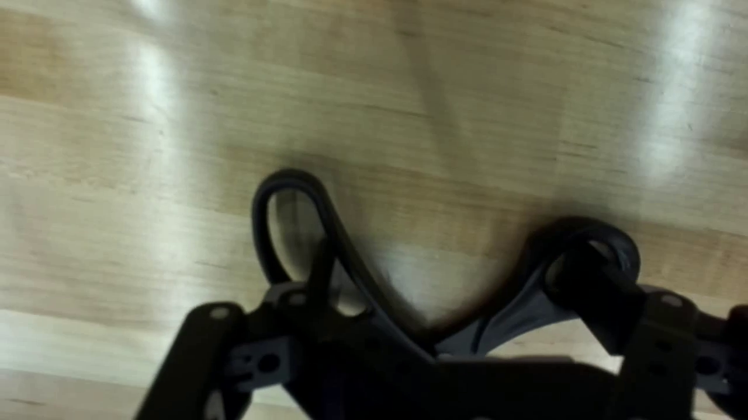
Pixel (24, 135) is 0 centimeters above the table.
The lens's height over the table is 14 centimeters.
